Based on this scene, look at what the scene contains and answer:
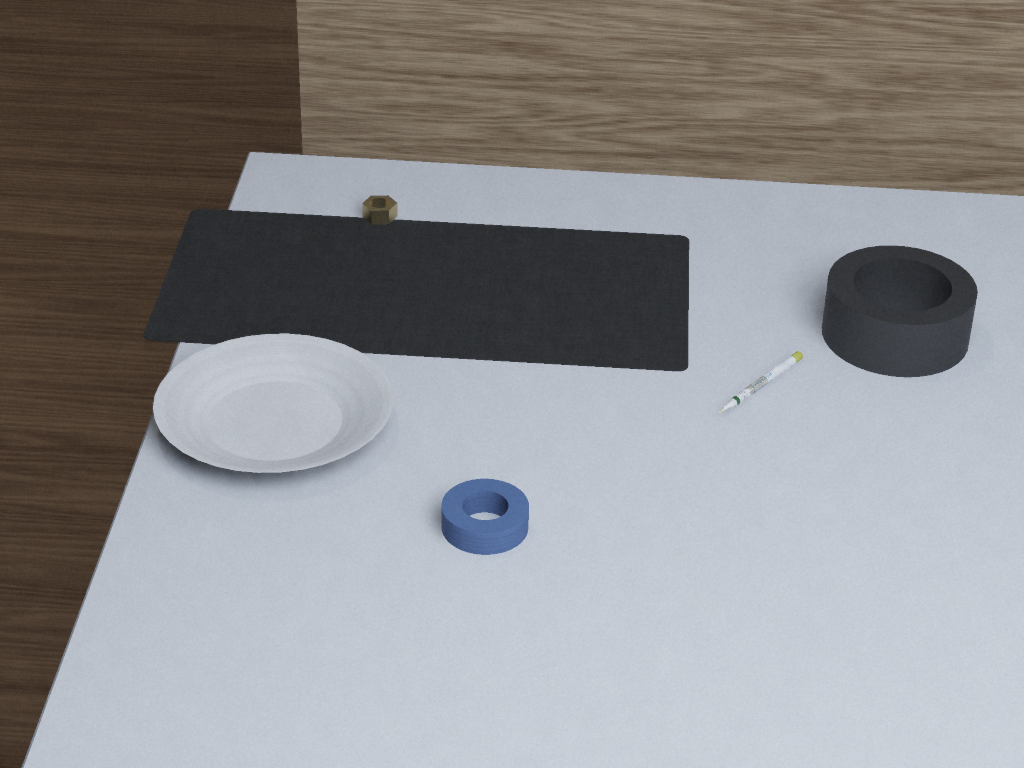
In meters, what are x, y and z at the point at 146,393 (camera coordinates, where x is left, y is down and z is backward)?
(0.519, 0.013, -3.028)

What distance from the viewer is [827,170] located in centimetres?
223.4

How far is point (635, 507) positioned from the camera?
1494mm

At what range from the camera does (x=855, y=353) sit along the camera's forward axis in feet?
5.369

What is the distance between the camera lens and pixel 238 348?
161.1cm

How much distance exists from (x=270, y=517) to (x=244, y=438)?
0.090 m

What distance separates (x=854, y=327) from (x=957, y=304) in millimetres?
81

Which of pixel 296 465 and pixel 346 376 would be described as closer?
pixel 296 465

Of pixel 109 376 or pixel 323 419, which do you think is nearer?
pixel 323 419

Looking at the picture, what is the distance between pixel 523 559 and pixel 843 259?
40.7 cm

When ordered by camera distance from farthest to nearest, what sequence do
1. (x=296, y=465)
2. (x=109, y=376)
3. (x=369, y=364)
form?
(x=109, y=376), (x=369, y=364), (x=296, y=465)

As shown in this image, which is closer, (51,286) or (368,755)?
(368,755)

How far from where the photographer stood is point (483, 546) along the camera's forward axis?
4.736ft

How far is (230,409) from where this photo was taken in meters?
1.572

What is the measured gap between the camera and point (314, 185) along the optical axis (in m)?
1.852

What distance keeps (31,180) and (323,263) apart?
1.893 meters

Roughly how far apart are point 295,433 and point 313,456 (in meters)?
0.037

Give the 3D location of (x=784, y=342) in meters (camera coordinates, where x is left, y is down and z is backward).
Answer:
(-0.213, -0.032, -1.667)

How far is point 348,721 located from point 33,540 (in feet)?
5.026

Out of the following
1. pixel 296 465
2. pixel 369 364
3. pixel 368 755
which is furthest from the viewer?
pixel 369 364

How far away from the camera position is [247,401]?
5.186 ft

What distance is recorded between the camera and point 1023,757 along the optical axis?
1.301 meters

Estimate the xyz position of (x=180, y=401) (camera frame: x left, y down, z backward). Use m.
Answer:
(0.243, 0.013, -1.562)
